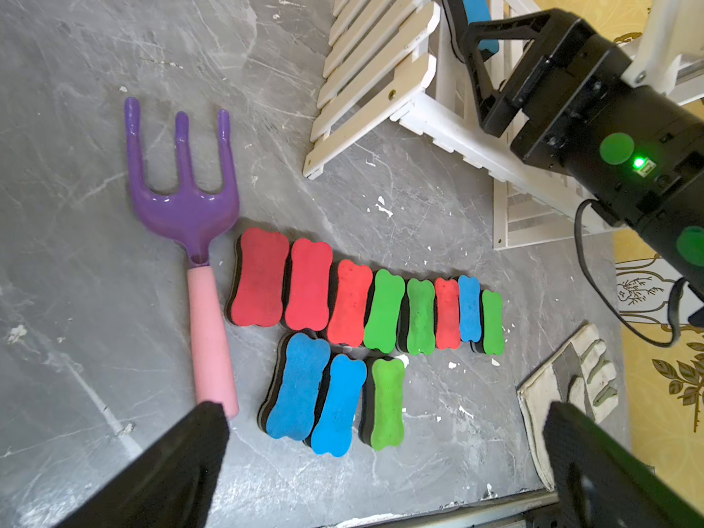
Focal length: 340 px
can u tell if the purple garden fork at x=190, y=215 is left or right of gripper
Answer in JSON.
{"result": "left"}
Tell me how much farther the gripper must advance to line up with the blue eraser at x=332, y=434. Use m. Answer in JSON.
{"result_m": 0.118}
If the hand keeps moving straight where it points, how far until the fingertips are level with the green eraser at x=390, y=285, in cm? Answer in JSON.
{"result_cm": 22.0}
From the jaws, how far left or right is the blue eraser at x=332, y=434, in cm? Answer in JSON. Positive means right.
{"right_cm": -3.9}
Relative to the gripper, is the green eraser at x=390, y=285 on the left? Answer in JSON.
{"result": false}
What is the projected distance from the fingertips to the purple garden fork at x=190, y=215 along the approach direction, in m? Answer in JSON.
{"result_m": 0.171}
